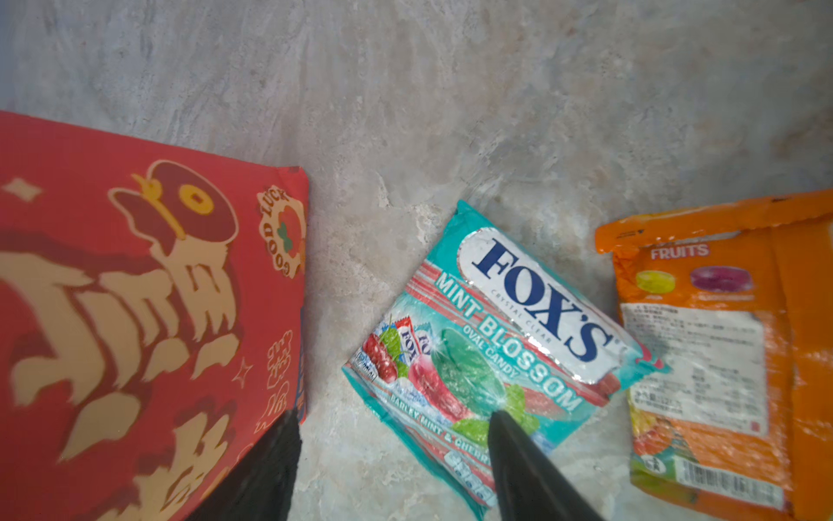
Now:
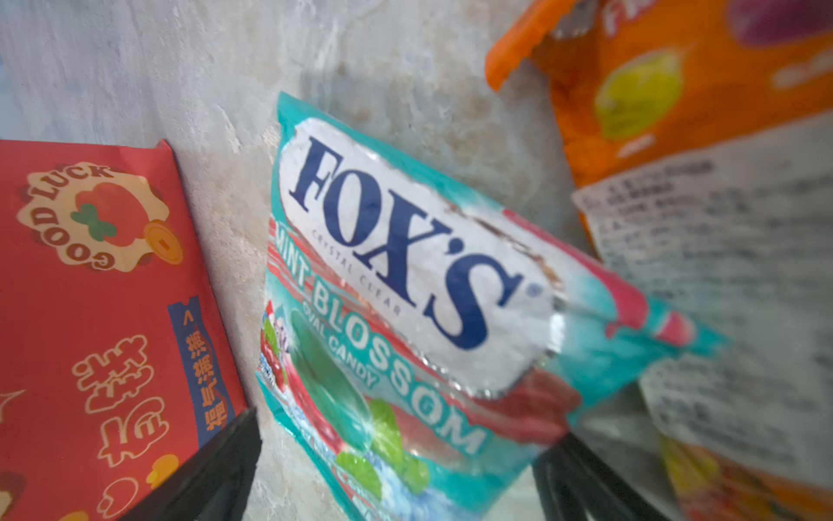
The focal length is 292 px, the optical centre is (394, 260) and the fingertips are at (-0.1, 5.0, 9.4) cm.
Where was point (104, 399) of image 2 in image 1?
[273, 379]
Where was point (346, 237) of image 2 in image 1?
[520, 299]
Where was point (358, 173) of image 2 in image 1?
[528, 270]
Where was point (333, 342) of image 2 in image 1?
[489, 351]
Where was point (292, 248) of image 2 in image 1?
[462, 293]
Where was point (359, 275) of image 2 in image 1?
[525, 320]
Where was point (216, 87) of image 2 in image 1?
[381, 161]
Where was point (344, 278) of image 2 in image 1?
[513, 319]
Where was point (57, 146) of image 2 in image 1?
[256, 168]
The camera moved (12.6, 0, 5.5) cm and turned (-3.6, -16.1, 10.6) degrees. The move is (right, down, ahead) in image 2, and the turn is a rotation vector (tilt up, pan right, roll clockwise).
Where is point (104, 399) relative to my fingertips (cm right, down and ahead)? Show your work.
In image 1: (273, 379)
Lens distortion: small
Without the rotation = (273, 379) rotated by (3.6, 16.1, -10.6) degrees = (382, 363)
Parallax in x = 382 - 104 = 278 px
Pixels from centre = 382 - 394 = -12 px
Depth = (focal length · move right - pixels from centre · move ahead) / parallax = (292 · 12.6 - (-12) · 5.5) / 278 = (3679.2 - (-66)) / 278 = 3745.2 / 278 = 13.5 cm
Right of the camera ≈ -13.4 cm
Down from the camera ≈ 6.0 cm
Offset = (right, down, depth) - fingertips = (-13.4, 6.0, 13.5) - (-0.1, 5.0, 9.4) = (-13.3, 1.0, 4.1) cm
Would closing now pinch that exact spot? no
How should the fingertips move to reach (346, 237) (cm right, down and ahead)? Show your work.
In image 1: (520, 299)
Lens distortion: small
Without the rotation = (520, 299) rotated by (3.6, 16.1, -10.6) degrees = (638, 249)
Parallax in x = 638 - 346 = 292 px
Pixels from centre = 638 - 394 = 244 px
Depth = (focal length · move right - pixels from centre · move ahead) / parallax = (292 · 12.6 - 244 · 5.5) / 292 = (3679.2 - 1342) / 292 = 2337.2 / 292 = 8.0 cm
Right of the camera = (x - centre x) · depth / focal length = (346 - 394) · 8.0 / 292 = -1.3 cm
Down from the camera = (y - centre y) · depth / focal length = (237 - 260) · 8.0 / 292 = -0.6 cm
Offset = (right, down, depth) - fingertips = (-1.3, -0.6, 8.0) - (-0.1, 5.0, 9.4) = (-1.2, -5.6, -1.4) cm
Would closing now pinch that exact spot? no
